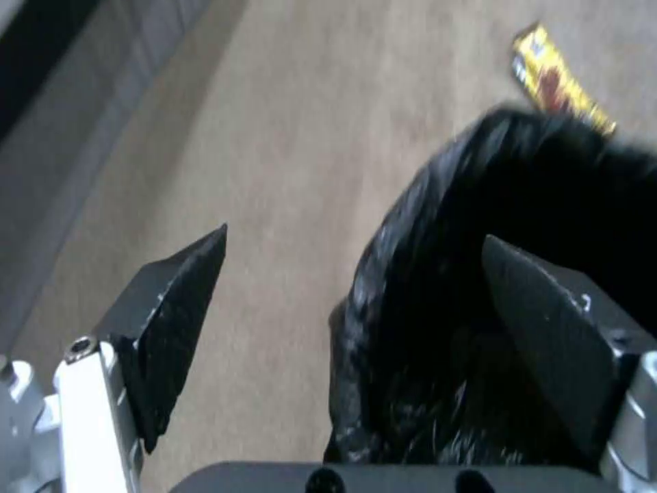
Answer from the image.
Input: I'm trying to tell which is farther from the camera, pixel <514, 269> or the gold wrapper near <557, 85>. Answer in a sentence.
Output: The gold wrapper near <557, 85> lies farther out.
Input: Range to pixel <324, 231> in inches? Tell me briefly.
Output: Roughly 20.0 in.
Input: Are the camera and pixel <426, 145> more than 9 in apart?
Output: yes
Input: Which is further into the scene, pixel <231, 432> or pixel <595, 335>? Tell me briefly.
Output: Looks like pixel <231, 432>.
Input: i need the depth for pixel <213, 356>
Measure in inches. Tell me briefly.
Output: Maybe 17.6 in.
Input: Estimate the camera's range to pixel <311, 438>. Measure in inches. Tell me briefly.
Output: 15.8 in, roughly.
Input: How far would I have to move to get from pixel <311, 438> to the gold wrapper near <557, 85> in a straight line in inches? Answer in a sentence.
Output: The distance is about 23.3 in.
